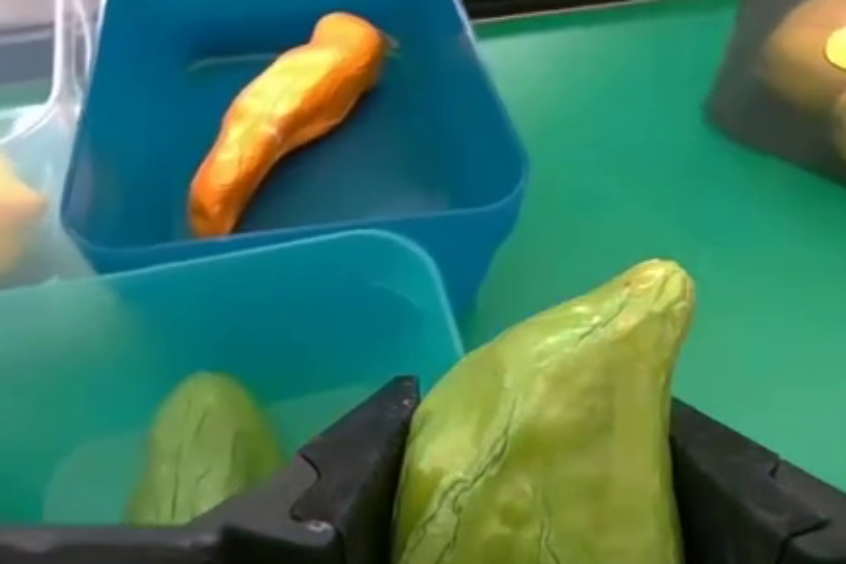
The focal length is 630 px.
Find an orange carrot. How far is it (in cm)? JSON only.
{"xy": [277, 113], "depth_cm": 25.9}
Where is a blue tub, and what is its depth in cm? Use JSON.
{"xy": [452, 152], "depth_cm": 27.0}
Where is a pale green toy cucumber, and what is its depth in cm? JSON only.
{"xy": [559, 463], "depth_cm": 7.1}
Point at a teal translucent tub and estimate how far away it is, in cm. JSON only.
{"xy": [102, 358], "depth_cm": 17.8}
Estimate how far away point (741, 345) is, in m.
0.244
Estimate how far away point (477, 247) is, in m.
0.201
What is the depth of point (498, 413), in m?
0.074
